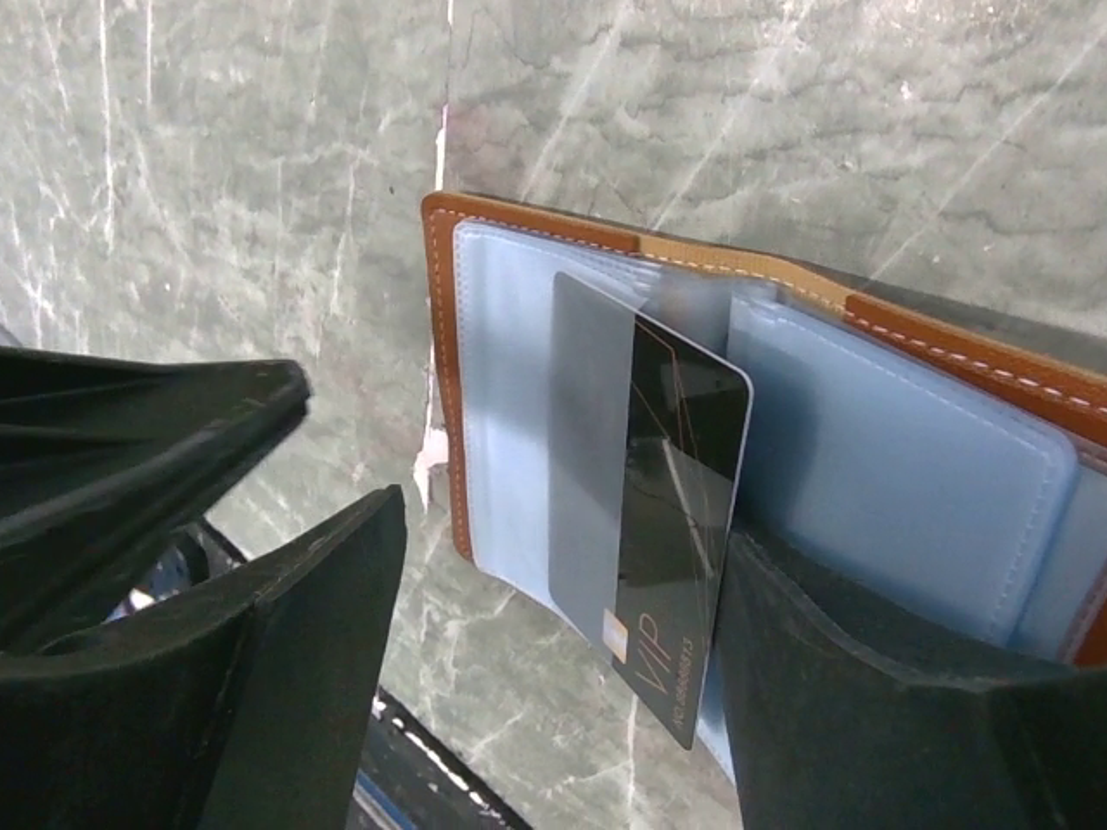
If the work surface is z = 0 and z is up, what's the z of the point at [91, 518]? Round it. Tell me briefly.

It's 9 cm up.

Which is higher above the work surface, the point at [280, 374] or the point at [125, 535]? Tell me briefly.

It's the point at [125, 535].

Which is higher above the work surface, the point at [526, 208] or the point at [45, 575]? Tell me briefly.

The point at [45, 575] is higher.

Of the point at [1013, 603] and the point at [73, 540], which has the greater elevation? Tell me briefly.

The point at [73, 540] is higher.

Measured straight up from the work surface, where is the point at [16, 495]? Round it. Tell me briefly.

It's 10 cm up.

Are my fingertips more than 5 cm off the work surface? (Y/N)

N.

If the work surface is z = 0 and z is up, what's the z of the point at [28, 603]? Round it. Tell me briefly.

It's 10 cm up.

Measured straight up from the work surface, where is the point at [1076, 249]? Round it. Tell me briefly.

Its height is 0 cm.

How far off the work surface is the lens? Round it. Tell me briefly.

The camera is at 12 cm.

